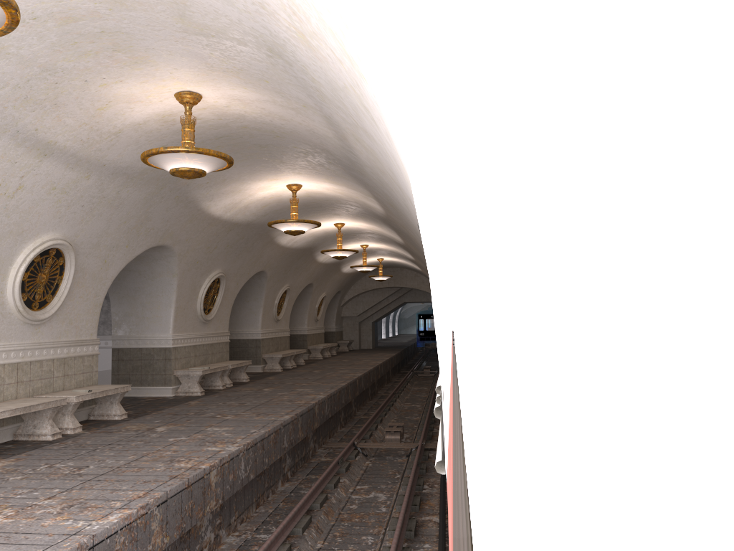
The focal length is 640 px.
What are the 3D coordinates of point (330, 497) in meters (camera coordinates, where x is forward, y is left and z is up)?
(8.92, 0.51, -3.11)

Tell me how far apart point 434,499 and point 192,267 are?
7.01m

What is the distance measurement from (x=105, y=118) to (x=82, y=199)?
167 cm

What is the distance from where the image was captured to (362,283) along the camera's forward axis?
102 feet

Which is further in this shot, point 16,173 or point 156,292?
point 156,292

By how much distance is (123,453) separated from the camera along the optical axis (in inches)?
281

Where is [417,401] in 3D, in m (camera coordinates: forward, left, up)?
(20.31, -1.61, -4.02)

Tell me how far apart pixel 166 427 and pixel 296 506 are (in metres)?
2.38

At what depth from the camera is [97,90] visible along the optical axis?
6.68 metres

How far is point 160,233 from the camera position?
1101 cm

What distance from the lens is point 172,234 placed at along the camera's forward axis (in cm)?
1139

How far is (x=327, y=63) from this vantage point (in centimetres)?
405

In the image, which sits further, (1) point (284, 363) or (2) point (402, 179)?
(1) point (284, 363)

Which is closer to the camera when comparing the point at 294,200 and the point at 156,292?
the point at 294,200

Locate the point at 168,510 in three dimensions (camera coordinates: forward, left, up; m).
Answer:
(5.50, 1.72, -2.03)

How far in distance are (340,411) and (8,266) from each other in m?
8.52

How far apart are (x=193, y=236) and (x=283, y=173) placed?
240 cm

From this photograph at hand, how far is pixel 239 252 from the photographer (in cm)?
1482

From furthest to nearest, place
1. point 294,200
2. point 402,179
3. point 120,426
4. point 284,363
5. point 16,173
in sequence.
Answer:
point 284,363, point 294,200, point 120,426, point 16,173, point 402,179

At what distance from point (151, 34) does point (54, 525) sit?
13.4 ft

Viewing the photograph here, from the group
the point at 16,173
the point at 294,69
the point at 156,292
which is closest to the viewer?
the point at 294,69

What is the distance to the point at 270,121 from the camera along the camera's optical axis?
7948 mm

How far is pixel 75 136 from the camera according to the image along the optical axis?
734 centimetres
